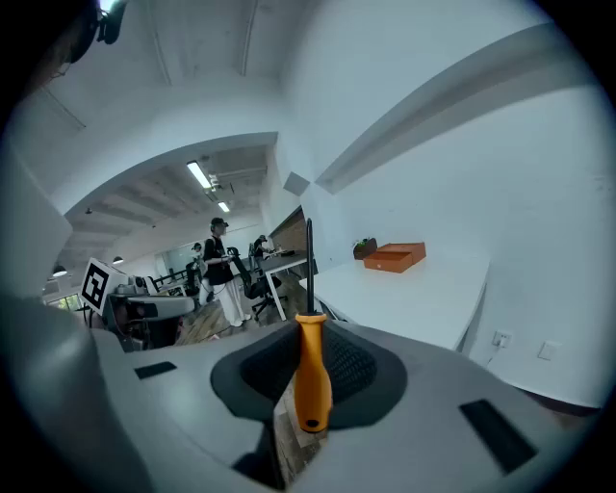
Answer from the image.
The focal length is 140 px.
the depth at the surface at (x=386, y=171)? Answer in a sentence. The surface at (x=386, y=171) is at a depth of 82.7 cm.
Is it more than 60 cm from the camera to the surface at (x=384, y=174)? Yes.
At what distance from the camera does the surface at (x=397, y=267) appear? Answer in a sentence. The distance from the camera to the surface at (x=397, y=267) is 65.1 cm.
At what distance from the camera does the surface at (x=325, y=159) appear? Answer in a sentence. Along the camera's viewing axis, the surface at (x=325, y=159) is 111.0 cm out.
